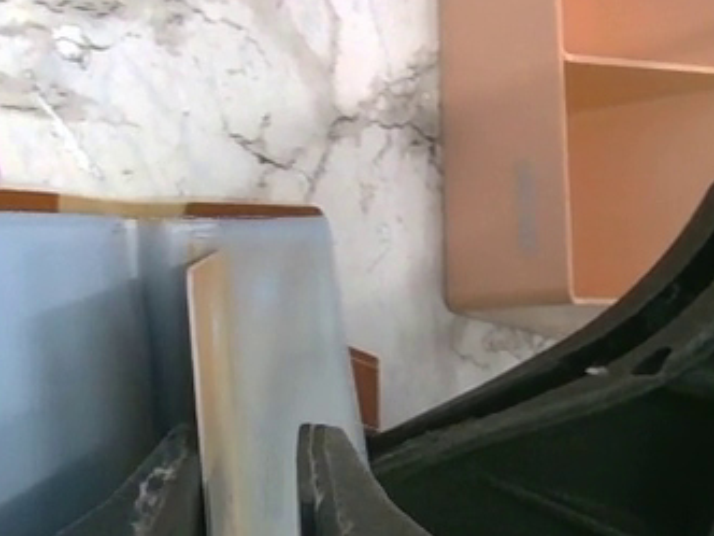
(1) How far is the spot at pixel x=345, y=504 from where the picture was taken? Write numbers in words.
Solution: four inches
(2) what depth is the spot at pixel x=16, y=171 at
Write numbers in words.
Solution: six inches
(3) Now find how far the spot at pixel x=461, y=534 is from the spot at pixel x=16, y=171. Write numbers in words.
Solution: five inches
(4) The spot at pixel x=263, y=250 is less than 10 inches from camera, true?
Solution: yes
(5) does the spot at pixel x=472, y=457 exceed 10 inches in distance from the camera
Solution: no
